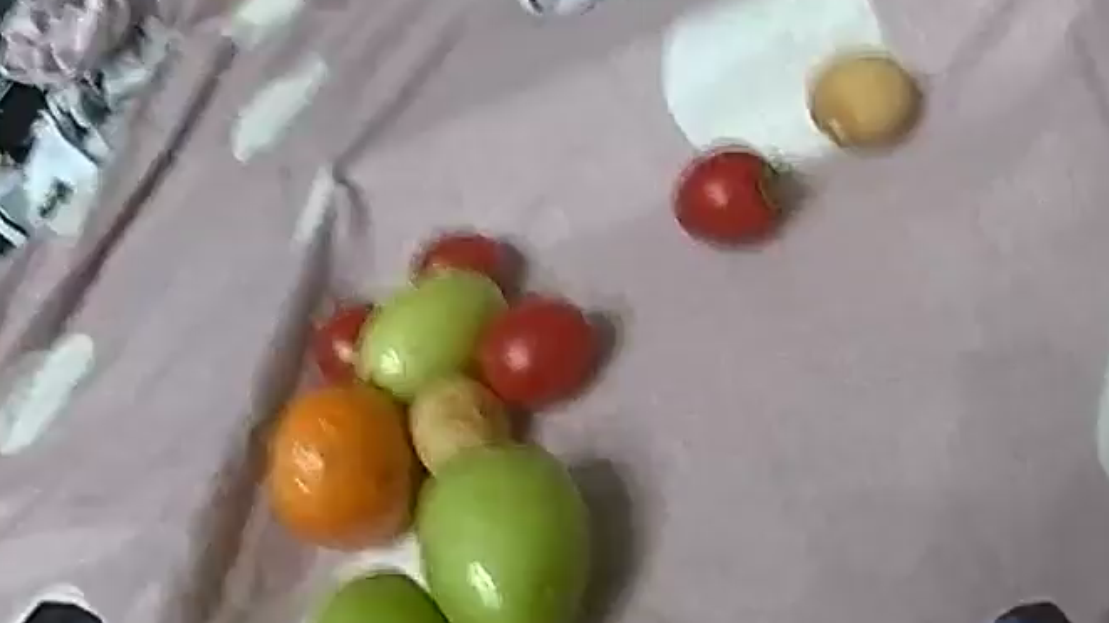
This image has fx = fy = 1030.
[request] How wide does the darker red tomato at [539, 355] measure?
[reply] 2.9 cm
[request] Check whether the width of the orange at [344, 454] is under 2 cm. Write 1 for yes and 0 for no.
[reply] 0
